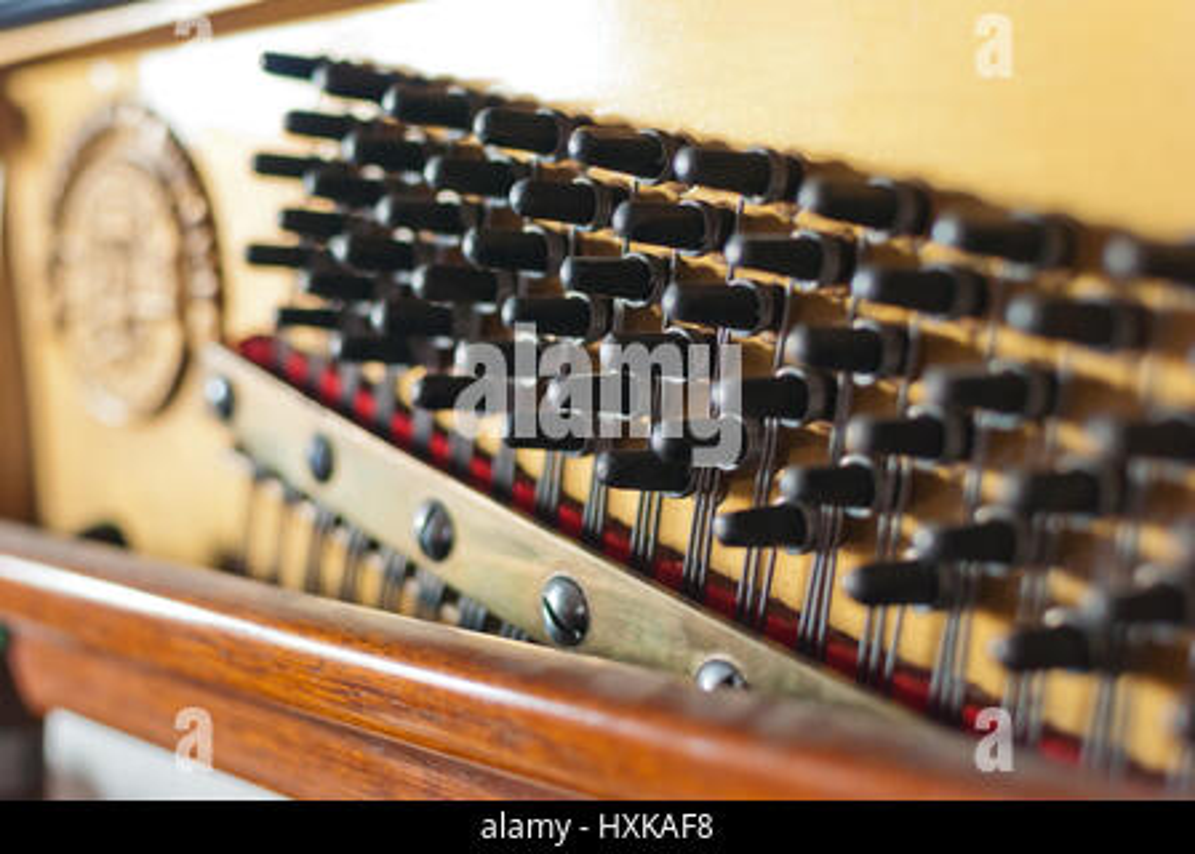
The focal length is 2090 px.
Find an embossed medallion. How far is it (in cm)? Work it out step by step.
Pixel: (132, 265)
Endpoints: (129, 105), (134, 420)
Span in the image = √((134 − 129)² + (420 − 105)²) = 315 px
Actual span ≈ 10.2 cm
Distance from the camera = focal length × actual span / span in the image = 2090 × 10.2 / 315 = 67.7 cm
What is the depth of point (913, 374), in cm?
46.4
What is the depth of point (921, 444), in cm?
44.5
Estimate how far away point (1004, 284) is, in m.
0.451
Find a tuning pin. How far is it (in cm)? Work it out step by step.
Pixel: (1081, 321)
Endpoints: (1004, 313), (1148, 326)
Span in the image = √((1148 − 1004)² + (326 − 313)²) = 145 px
Actual span ≈ 2.9 cm
Distance from the camera = focal length × actual span / span in the image = 2090 × 2.9 / 145 = 41.8 cm
